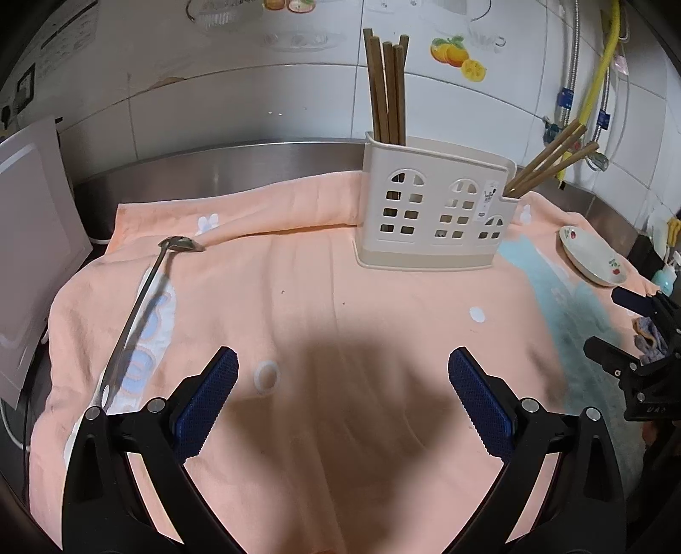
1. Straight-line distance, the surface at (x=190, y=295) to the surface at (x=141, y=374)?
Roughly 101 millimetres.
2. Straight-line distance, the surface at (x=417, y=402) to the surface at (x=127, y=222)?
Roughly 438 millimetres.
3. Straight-line distance, the surface at (x=436, y=410) to the surface at (x=451, y=230)?
Roughly 186 millimetres.
4. Can you tell how far the surface at (x=417, y=402) is from the camera?
Roughly 182 millimetres.
5. the depth at the surface at (x=451, y=230)?
Roughly 269 millimetres.
6. I want to know how far the surface at (x=436, y=410) is from the camera.
Roughly 176 millimetres.
7. Would you say the surface at (x=163, y=230) lies more than 210 millimetres from where the camera is?
Yes.
8. What is the distance between the camera and the surface at (x=127, y=222)?
Roughly 291 millimetres.
